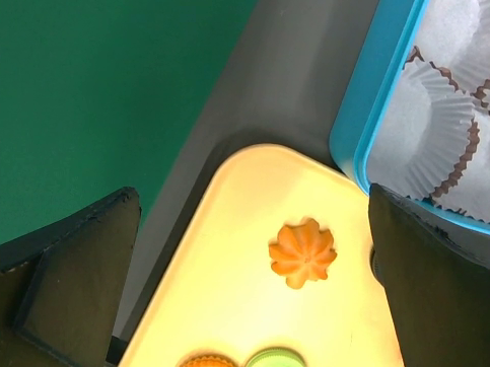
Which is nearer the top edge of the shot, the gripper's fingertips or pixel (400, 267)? the gripper's fingertips
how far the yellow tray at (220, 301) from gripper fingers 5.6 inches
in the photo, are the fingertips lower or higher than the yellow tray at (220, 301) higher
